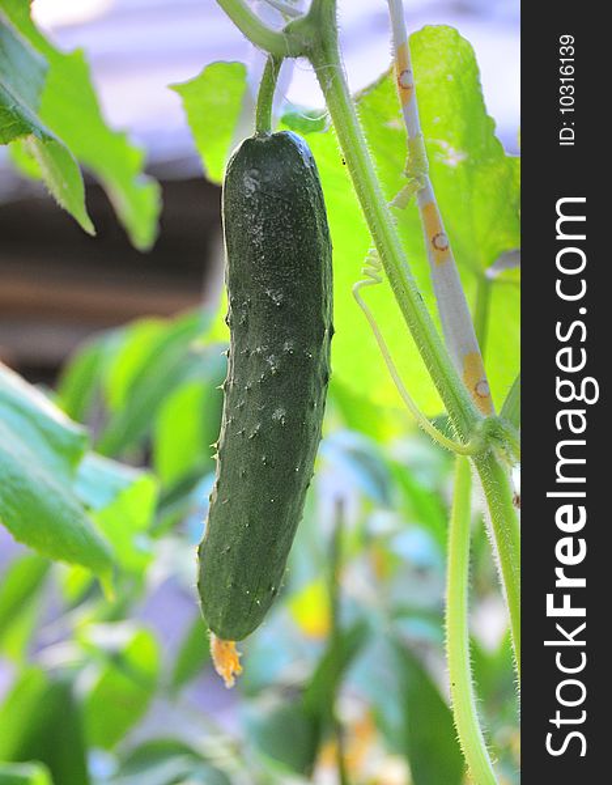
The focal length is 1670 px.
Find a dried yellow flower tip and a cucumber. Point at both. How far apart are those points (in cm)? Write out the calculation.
Dried yellow flower tip: pixel (225, 660), depth ~ 56.9 cm
Cucumber: pixel (266, 378), depth ~ 53.3 cm
Difference across the image ~ 9.6 cm
Depth difference = 56.9 - 53.3 = 3.6 cm
Distance = sqrt(difference across the image**2 + depth difference**2) = sqrt(9.6**2 + 3.6**2) = 10.3 cm
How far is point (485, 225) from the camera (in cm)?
66.4
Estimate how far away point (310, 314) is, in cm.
52.8
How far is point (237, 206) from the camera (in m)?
0.54
